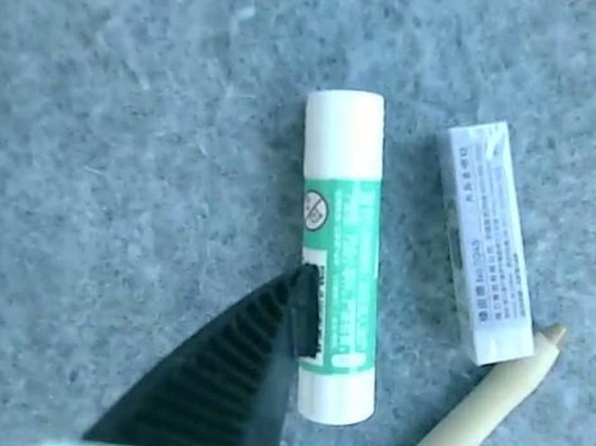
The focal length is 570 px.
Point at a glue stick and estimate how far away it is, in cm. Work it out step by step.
Location: (342, 287)
Edge pixels: (335, 425), (345, 91)
Apparent span = √((345 − 335)² + (425 − 91)²) = 334 px
Actual span ≈ 8.1 cm
Distance from the camera = focal length × actual span ÷ apparent span = 570 × 8.1 ÷ 334 = 13.8 cm
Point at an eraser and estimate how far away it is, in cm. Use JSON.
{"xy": [489, 240], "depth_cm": 14.3}
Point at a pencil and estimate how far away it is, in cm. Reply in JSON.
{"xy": [486, 407], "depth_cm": 15.1}
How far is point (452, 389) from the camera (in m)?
0.16
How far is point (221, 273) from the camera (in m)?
0.15
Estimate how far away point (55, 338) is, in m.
0.15
